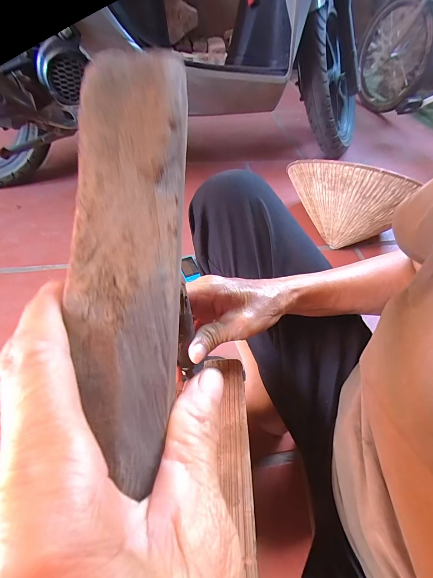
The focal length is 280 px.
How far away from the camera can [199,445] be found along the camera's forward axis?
3.68 inches

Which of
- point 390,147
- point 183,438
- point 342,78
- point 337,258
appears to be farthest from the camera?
point 390,147

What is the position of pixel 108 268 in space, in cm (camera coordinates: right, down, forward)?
(-4.1, -0.8, 10.7)

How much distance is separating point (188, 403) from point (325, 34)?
46.92 inches

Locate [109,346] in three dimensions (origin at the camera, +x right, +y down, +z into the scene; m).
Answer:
(-0.037, 0.020, 0.096)

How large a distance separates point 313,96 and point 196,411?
43.37 inches

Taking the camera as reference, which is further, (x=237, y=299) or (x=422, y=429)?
(x=237, y=299)

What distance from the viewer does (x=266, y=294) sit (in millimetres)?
257

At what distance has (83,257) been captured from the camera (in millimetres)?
107

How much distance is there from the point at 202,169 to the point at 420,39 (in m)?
1.259

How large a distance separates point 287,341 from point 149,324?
0.259 m

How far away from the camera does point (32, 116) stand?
0.761 meters

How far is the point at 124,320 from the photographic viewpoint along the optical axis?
0.101m

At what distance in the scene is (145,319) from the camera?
106 mm

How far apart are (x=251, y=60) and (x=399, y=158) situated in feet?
2.679

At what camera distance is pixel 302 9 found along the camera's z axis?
0.725m

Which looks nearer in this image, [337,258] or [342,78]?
[337,258]

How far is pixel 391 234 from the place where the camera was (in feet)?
2.928

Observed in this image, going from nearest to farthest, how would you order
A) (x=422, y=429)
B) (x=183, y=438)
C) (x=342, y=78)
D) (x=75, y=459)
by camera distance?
(x=75, y=459) → (x=183, y=438) → (x=422, y=429) → (x=342, y=78)

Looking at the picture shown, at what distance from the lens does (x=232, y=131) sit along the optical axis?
3.748 feet

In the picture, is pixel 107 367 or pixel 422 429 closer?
pixel 107 367

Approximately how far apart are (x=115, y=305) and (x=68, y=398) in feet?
0.114

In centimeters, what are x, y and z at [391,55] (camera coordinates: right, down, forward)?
(85.8, -114.1, 137.2)
